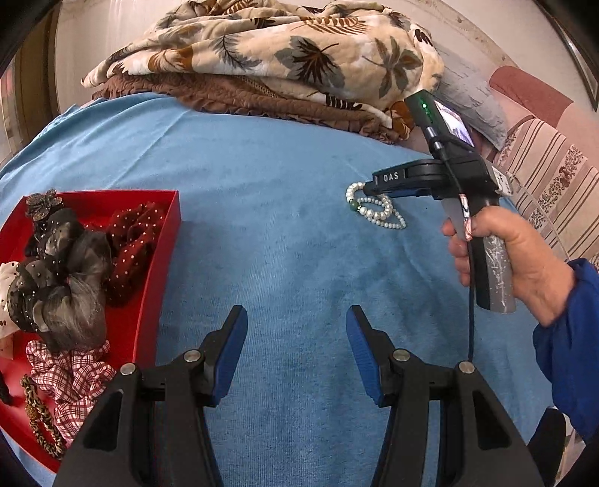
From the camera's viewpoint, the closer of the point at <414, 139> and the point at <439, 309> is the point at <439, 309>.
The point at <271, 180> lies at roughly 26.5 cm from the camera.
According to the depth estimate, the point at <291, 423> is 11.5 cm from the camera.
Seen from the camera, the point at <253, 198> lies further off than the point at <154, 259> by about 11.1 cm.
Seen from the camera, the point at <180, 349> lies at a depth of 13.0 cm.
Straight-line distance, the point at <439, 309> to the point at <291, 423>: 17.7 cm.
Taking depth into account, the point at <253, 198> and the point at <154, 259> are 13.5 cm apart.
